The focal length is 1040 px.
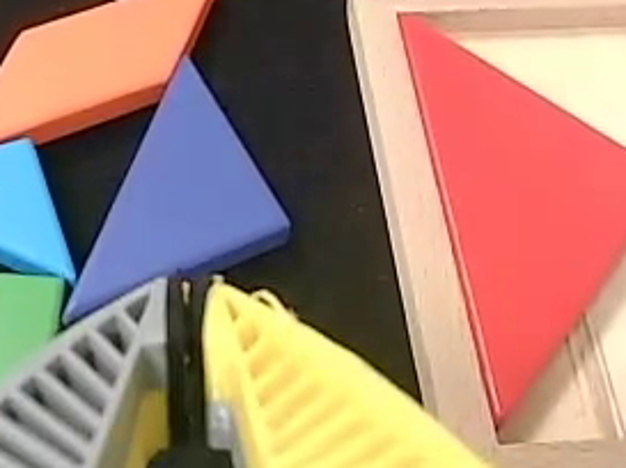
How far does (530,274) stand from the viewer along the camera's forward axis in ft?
0.649

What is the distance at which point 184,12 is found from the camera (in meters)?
0.217

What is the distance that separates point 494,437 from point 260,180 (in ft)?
0.204

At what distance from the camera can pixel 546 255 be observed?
200 millimetres

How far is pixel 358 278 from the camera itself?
0.201 m

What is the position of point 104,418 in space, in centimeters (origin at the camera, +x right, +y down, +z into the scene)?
(-2.1, 1.9, 10.8)

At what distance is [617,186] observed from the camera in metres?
0.210

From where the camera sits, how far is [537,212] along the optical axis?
204 mm

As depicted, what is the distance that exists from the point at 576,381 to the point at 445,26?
0.082m

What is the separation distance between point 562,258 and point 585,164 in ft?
0.074

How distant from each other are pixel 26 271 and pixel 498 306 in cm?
8.6

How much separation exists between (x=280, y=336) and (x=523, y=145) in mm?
103

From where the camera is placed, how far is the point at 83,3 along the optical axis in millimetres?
224

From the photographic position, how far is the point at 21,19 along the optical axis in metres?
0.219

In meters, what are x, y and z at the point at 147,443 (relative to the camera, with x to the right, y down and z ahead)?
(-0.019, 0.024, 0.120)

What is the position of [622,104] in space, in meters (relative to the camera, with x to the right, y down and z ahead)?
(0.066, -0.028, 0.229)

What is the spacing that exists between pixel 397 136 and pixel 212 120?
0.037 meters

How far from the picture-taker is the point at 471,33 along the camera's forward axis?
0.765 feet
